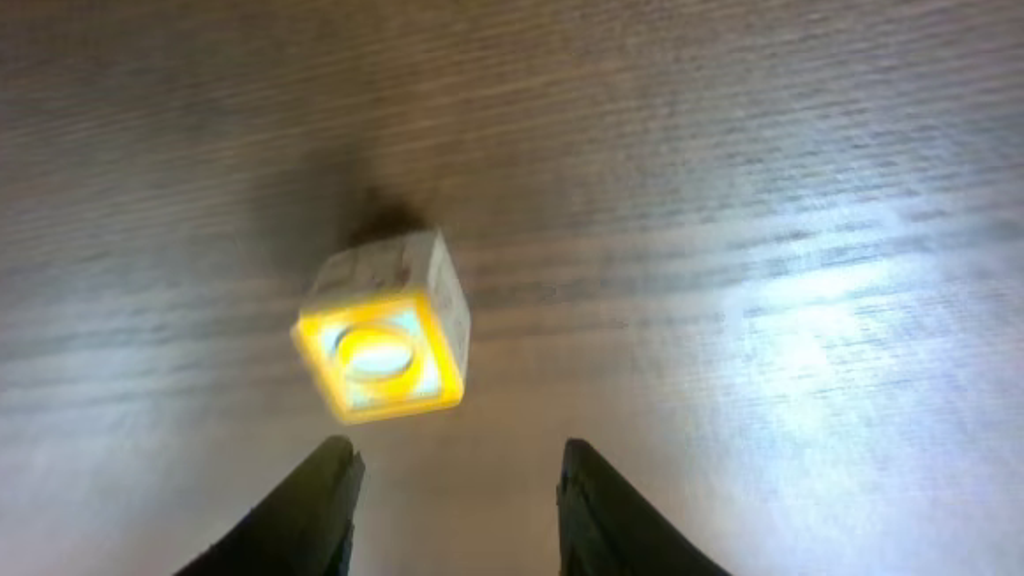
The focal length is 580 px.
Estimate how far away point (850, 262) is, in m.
0.14
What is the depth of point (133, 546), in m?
0.21
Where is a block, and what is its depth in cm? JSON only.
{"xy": [382, 329], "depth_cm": 12.3}
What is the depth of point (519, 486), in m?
0.18
